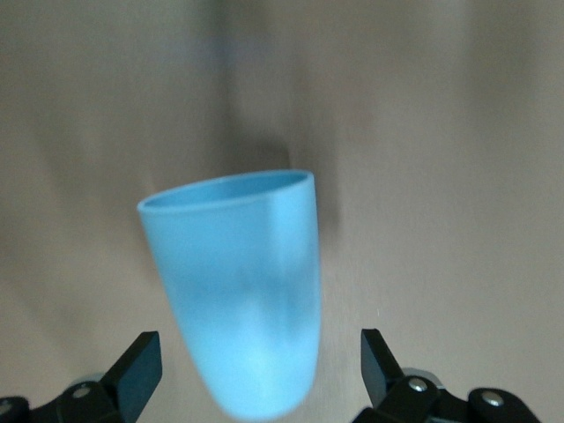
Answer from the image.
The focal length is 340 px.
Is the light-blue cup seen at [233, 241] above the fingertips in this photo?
Yes.
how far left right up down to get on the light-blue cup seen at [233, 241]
Approximately 1.0 cm to the left and 5.1 cm up.
